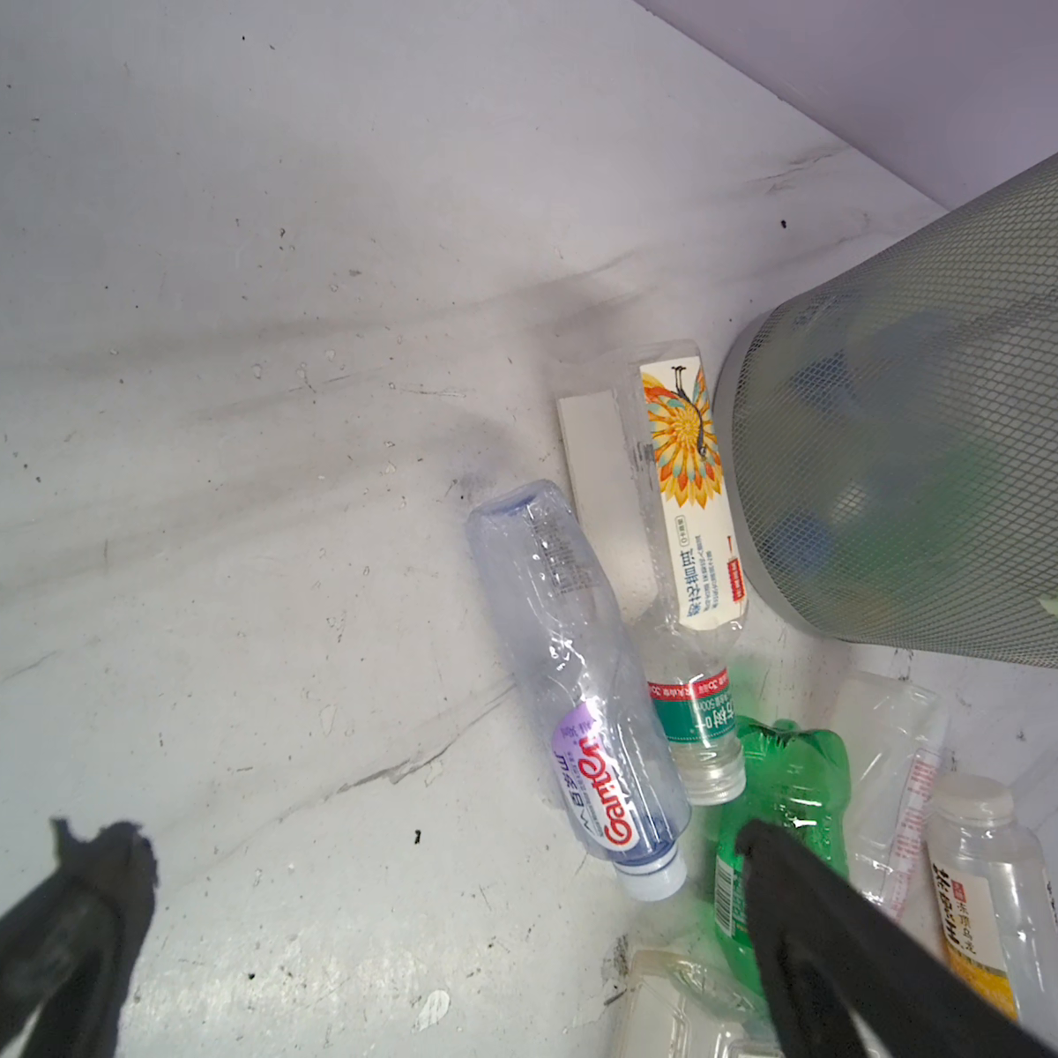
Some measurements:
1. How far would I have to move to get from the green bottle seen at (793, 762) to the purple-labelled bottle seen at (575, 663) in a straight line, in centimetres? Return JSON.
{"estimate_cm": 14.3}
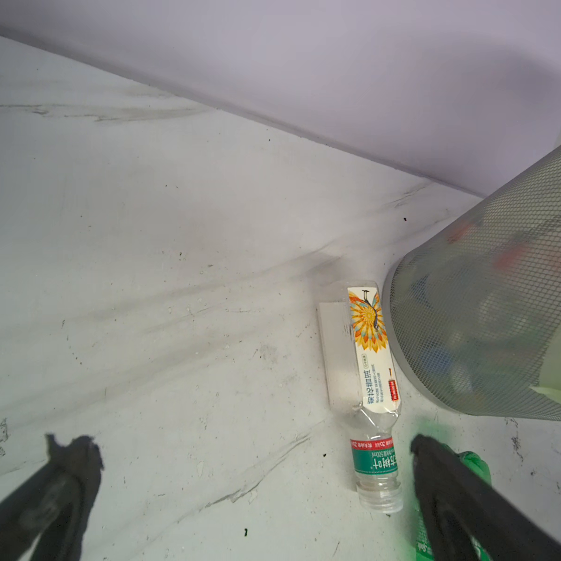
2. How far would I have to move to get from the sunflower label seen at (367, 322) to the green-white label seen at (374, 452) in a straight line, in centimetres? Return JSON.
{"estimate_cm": 11.4}
